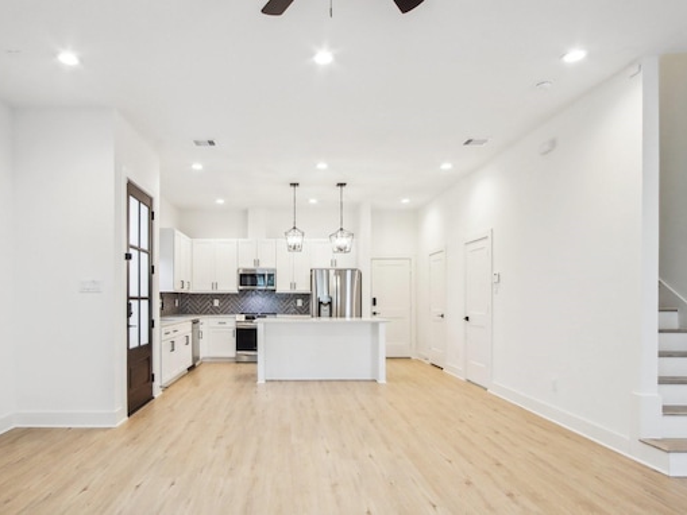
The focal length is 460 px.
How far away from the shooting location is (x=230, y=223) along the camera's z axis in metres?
9.43

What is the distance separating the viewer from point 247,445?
379 centimetres

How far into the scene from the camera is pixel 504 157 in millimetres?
5800

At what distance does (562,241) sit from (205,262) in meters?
6.53

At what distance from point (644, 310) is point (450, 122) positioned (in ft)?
8.37

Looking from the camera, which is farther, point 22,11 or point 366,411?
point 366,411

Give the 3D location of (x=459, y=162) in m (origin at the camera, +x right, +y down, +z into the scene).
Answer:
(1.59, -1.31, 6.35)

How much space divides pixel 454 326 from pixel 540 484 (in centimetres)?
431

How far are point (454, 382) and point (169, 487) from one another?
463cm

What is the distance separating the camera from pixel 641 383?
137 inches

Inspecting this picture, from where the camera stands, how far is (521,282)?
17.3 feet

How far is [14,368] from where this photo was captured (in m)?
4.28

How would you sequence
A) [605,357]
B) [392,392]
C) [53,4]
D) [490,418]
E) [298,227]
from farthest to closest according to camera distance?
[298,227] > [392,392] > [490,418] > [605,357] > [53,4]

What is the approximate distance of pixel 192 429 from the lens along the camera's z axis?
4242 mm

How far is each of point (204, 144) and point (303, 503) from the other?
420cm

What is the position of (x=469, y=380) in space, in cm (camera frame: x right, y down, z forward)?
(181, 179, 667)

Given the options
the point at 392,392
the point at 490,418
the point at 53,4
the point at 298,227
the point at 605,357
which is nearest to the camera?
the point at 53,4

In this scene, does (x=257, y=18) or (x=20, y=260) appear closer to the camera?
(x=257, y=18)

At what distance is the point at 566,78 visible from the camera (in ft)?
12.8

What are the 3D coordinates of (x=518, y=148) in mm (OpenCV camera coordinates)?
(2048, -1270, 5418)

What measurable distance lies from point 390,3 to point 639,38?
183 cm

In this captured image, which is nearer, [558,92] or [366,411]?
[558,92]

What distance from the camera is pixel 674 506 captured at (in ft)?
9.04
